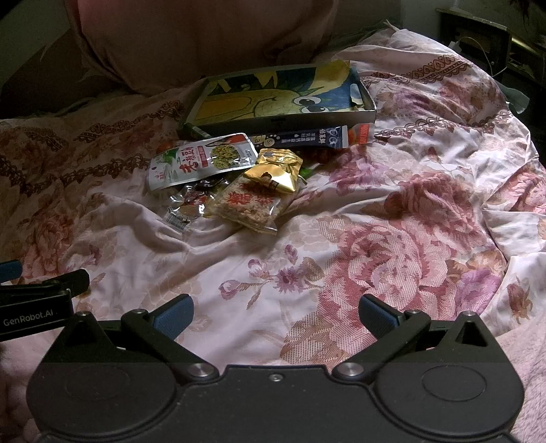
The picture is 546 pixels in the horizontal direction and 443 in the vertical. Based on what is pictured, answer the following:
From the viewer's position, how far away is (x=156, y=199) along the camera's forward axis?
1.008ft

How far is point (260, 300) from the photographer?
9.17 inches

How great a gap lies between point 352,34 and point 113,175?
34.68 inches

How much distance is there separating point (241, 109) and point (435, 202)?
15.86 inches

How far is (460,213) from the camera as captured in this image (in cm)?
27.2

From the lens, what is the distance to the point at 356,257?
10.13 inches

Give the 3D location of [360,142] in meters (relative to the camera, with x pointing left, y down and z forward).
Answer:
(-0.130, -0.144, 0.362)

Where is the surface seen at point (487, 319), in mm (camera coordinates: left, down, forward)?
(-201, 80, 170)

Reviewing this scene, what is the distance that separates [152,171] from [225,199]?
5.07 inches

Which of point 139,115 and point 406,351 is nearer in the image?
point 406,351

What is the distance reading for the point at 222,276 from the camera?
250mm

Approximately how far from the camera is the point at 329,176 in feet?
1.107

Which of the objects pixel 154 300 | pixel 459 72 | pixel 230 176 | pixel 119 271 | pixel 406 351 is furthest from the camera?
pixel 459 72

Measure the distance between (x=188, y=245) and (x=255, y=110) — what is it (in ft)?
1.098

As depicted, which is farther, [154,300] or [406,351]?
[154,300]

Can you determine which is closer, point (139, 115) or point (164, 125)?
point (164, 125)

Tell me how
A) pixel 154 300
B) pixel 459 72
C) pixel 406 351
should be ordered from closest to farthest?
pixel 406 351 < pixel 154 300 < pixel 459 72

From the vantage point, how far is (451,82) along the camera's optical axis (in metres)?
0.397

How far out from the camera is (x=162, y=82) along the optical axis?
65.5 centimetres

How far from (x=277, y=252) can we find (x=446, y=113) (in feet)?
1.487

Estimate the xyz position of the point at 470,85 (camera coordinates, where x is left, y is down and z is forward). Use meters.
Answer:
(-0.436, -0.337, 0.370)

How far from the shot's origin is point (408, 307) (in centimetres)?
20.9

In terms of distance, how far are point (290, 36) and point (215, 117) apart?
42.1 centimetres
